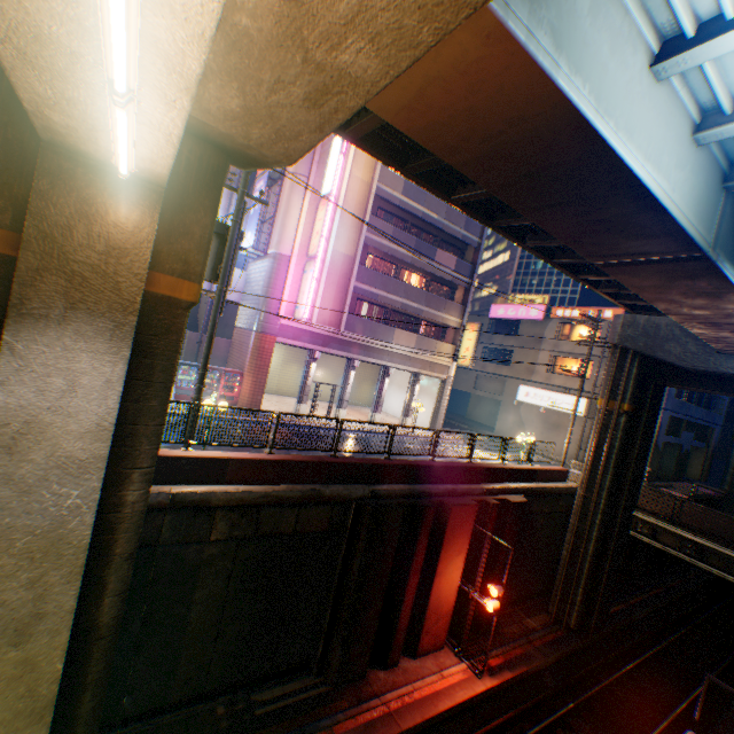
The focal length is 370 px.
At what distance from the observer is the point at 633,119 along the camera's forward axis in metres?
4.89

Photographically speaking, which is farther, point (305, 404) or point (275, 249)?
point (305, 404)

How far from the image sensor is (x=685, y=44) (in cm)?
466

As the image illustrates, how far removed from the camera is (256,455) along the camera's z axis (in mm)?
10562

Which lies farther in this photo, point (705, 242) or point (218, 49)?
point (705, 242)

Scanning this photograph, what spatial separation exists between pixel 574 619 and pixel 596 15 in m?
22.2

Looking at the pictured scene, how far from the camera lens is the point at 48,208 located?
516cm

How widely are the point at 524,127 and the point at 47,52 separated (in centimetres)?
501

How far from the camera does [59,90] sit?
3.61 m

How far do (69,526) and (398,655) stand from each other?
484 inches

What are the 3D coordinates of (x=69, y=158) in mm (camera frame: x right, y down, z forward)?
(-4223, -2953, 5207)

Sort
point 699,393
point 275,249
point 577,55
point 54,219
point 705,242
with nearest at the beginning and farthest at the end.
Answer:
point 577,55 → point 54,219 → point 705,242 → point 275,249 → point 699,393

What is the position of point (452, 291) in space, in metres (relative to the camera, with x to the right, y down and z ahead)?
(6.93, -6.09, 29.77)

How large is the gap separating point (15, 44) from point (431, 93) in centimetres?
406

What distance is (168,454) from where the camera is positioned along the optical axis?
9148mm

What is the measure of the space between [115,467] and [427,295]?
894 inches

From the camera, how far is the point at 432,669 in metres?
13.4

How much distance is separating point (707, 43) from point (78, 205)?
8.45 m

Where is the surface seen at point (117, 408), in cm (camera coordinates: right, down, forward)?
(-405, 68, 595)

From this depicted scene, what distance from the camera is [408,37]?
2.86 meters

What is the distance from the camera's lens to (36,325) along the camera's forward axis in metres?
5.27

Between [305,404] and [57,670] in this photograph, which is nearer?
[57,670]

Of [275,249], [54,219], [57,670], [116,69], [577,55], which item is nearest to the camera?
[116,69]
